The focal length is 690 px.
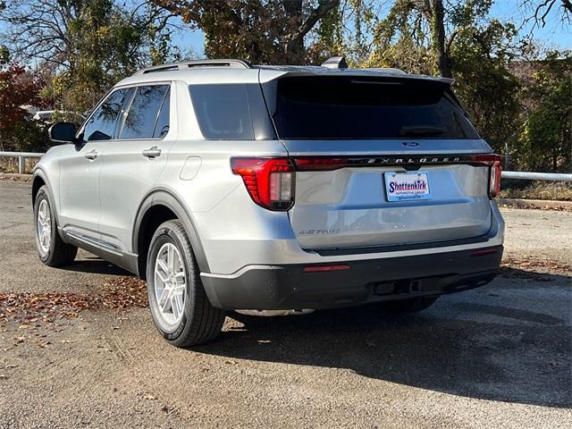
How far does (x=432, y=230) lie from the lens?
4.25 m

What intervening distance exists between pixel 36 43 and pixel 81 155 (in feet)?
72.4

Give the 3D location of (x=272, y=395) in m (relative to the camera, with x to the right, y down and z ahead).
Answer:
(-0.08, 1.01, 3.84)

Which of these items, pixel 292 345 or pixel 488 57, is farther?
pixel 488 57

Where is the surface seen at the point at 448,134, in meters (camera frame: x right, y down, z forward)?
(1.06, -0.52, 4.50)

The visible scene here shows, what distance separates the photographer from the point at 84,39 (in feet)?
66.2

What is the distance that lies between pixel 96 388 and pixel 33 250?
436cm

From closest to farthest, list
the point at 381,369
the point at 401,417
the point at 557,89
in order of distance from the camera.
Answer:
the point at 401,417
the point at 381,369
the point at 557,89

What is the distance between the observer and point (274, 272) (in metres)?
3.86

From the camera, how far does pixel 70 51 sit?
72.7ft

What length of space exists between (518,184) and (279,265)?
1274 cm

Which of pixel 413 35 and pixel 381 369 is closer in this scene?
pixel 381 369

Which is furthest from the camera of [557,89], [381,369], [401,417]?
[557,89]

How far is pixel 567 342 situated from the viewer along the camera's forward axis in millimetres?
4797

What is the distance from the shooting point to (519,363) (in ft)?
14.4

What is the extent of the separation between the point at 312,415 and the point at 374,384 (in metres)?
0.58

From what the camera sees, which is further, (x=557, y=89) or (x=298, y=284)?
(x=557, y=89)

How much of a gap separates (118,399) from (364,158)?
75.3 inches

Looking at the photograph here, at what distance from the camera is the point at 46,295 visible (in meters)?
5.86

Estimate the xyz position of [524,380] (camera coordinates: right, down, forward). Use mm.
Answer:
(1416, 986, 4105)

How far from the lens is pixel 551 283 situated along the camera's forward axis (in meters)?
6.57

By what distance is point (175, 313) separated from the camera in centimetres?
463

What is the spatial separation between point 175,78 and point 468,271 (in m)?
2.42
